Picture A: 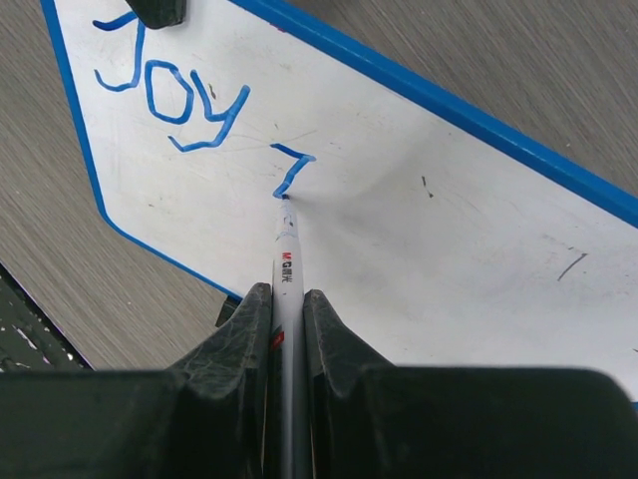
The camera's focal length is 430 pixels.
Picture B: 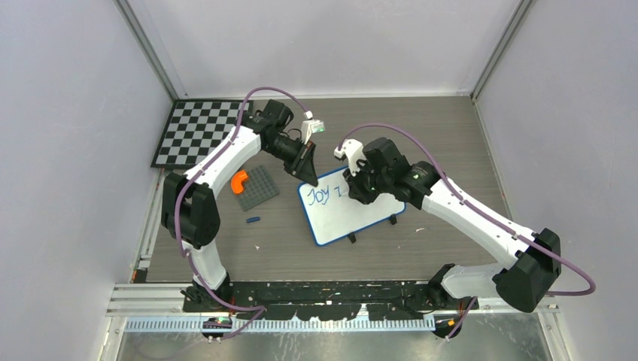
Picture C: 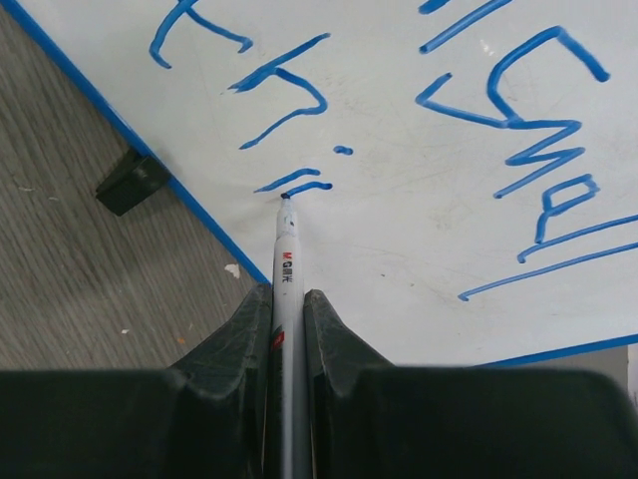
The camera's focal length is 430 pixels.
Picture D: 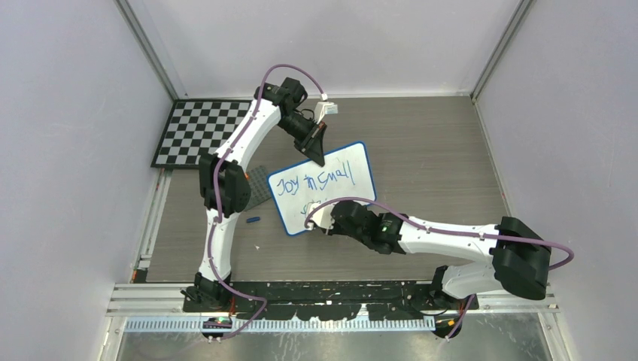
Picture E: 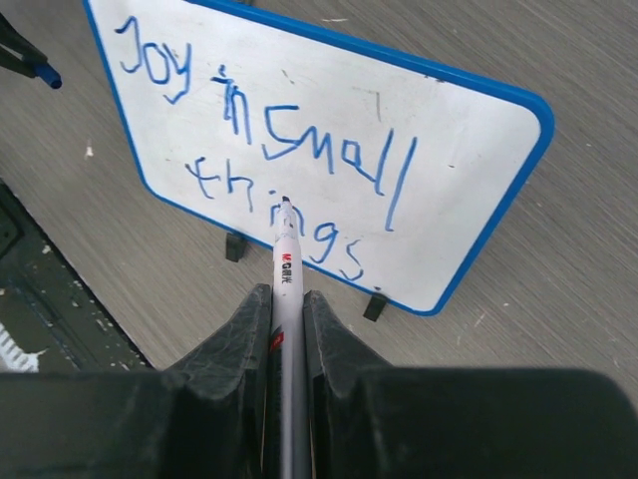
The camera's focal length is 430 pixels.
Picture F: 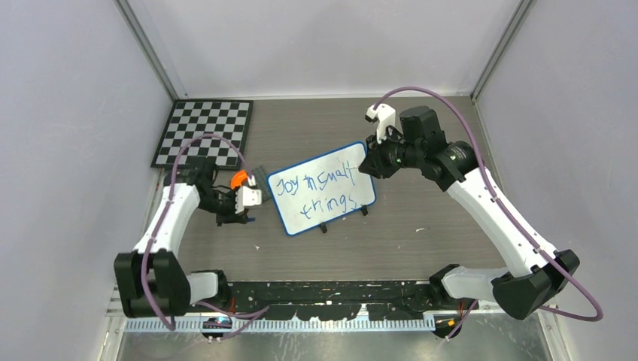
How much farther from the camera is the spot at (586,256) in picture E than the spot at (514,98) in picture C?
227 millimeters
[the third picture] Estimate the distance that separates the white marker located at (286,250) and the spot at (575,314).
146 millimeters
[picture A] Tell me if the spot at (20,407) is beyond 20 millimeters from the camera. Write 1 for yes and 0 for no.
1
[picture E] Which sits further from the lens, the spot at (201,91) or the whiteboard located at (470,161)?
the spot at (201,91)
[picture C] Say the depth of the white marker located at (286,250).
149 millimeters
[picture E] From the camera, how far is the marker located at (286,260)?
145 millimeters
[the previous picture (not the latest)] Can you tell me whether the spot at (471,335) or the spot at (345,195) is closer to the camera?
the spot at (345,195)
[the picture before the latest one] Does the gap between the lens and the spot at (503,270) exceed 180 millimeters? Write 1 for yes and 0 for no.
1
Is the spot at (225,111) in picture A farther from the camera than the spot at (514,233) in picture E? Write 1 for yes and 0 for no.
0
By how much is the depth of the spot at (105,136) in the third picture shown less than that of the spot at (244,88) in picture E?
86 millimeters
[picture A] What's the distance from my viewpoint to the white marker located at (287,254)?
147 millimeters
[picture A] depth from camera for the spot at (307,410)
97 millimeters
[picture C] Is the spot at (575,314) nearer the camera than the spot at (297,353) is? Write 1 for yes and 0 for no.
0
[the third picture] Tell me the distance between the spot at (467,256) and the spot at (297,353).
110 millimeters
